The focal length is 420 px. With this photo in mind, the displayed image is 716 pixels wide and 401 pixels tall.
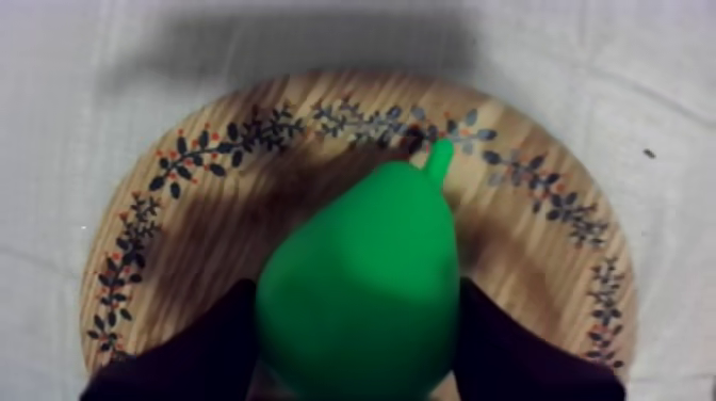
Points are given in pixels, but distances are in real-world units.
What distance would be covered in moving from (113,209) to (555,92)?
0.710 ft

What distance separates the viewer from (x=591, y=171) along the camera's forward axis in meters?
0.186

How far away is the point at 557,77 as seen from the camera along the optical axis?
17.9 cm

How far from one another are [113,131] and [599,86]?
0.791ft

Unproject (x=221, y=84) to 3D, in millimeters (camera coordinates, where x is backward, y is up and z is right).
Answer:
(-171, 52, -66)

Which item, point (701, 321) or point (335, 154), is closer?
point (335, 154)

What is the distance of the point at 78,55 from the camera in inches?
6.44

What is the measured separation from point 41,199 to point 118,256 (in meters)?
0.064

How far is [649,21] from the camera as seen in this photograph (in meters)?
0.177

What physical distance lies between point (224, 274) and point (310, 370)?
9.4cm

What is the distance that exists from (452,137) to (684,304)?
192mm

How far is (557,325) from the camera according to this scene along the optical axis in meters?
0.189

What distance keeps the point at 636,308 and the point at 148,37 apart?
0.284 m

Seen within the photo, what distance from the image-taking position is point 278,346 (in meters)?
0.108

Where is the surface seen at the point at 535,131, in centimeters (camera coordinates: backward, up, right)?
(-17.0, 3.1, 7.3)

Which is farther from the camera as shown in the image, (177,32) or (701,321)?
(701,321)

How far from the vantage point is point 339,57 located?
0.172 meters

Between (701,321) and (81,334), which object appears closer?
(81,334)

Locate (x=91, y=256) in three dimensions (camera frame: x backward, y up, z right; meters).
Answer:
(-0.170, -0.027, -0.138)

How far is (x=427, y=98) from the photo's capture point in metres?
0.167

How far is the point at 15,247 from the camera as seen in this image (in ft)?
0.575
